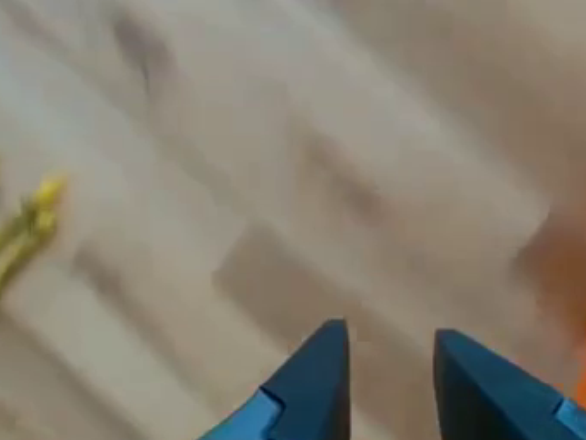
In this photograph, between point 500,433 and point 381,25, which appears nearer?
point 500,433

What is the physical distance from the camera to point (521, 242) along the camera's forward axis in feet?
0.786

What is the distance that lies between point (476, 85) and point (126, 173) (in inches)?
6.77

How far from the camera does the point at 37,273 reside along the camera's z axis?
1.003 feet

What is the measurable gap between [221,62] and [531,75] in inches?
5.53

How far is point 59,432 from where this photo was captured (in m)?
0.310

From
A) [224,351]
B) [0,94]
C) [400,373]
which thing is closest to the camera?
[400,373]

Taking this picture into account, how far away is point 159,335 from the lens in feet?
0.951

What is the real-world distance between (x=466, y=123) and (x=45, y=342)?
242mm

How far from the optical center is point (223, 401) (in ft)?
0.929

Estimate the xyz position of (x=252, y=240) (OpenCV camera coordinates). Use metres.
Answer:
(-0.019, 0.010, 0.273)

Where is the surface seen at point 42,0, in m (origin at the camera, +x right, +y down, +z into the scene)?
(-0.122, -0.107, 0.294)

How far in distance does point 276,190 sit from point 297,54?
0.063 metres

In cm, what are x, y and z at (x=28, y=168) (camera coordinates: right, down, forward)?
(-13.4, -2.6, 30.3)

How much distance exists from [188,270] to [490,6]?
18.5 centimetres

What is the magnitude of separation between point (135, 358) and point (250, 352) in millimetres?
63

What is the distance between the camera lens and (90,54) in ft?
0.949

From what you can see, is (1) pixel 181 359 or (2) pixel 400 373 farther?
(1) pixel 181 359

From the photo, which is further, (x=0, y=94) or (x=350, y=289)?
(x=0, y=94)

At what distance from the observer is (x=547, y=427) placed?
0.063 metres

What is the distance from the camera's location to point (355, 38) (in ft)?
0.833

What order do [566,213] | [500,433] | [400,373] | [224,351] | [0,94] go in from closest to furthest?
[500,433] → [566,213] → [400,373] → [224,351] → [0,94]

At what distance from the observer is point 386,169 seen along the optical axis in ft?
0.832
